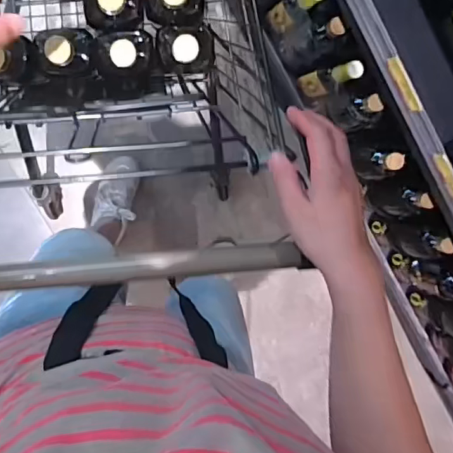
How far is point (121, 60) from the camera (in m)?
0.684
